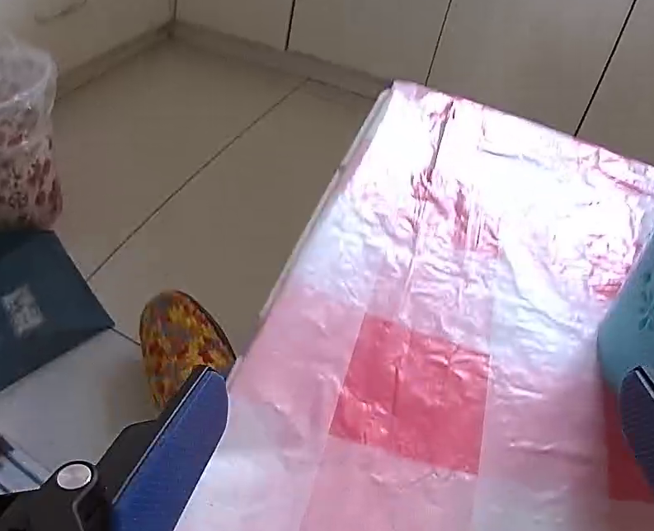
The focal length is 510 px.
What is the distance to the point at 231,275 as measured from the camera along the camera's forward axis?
0.81 meters

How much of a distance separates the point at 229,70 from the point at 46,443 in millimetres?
1023

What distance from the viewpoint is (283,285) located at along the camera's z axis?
0.21m

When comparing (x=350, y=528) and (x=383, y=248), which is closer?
(x=350, y=528)

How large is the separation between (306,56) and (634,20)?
2.605 feet

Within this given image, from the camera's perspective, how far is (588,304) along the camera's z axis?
0.23 meters

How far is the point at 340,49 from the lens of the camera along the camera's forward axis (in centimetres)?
117.1

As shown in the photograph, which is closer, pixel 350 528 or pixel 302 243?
pixel 350 528

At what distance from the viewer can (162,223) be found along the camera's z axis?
2.838 ft

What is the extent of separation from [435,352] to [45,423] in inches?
23.31

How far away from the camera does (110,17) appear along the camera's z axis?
106.9 cm

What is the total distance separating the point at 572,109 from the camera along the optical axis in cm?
102.6

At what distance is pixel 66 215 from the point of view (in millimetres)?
836

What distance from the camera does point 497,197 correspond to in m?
0.28

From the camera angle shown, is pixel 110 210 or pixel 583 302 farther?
pixel 110 210

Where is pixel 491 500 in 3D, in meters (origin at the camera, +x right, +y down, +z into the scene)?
(0.054, 0.084, 0.158)

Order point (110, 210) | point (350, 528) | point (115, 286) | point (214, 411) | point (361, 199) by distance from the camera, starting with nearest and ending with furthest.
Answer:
1. point (214, 411)
2. point (350, 528)
3. point (361, 199)
4. point (115, 286)
5. point (110, 210)

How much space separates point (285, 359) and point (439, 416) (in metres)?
0.06

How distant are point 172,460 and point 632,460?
179 mm

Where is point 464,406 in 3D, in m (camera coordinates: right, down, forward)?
(0.051, 0.055, 0.185)

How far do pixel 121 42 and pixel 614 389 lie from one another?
4.375 feet

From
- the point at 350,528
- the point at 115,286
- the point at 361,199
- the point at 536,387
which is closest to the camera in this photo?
the point at 350,528

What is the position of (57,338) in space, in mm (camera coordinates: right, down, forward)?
(-384, 106, 640)
